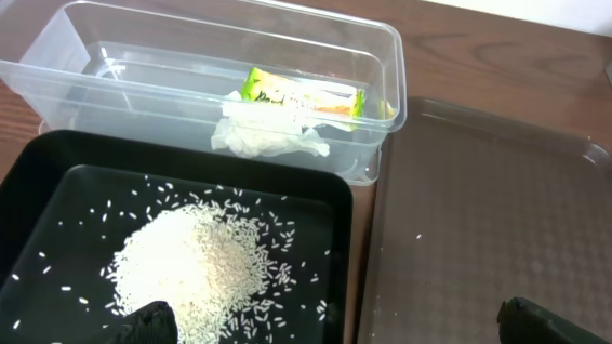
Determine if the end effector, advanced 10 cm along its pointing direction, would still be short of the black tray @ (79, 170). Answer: yep
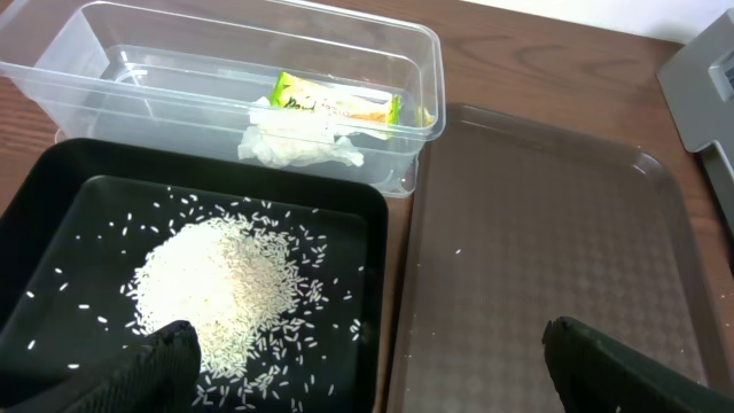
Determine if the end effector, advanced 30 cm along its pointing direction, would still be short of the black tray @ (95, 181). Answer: nope
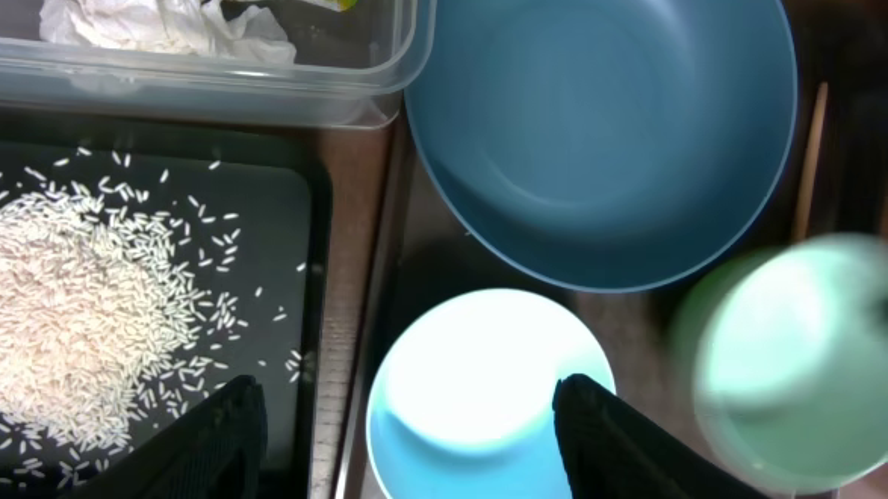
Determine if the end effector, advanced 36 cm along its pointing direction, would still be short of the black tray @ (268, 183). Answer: nope
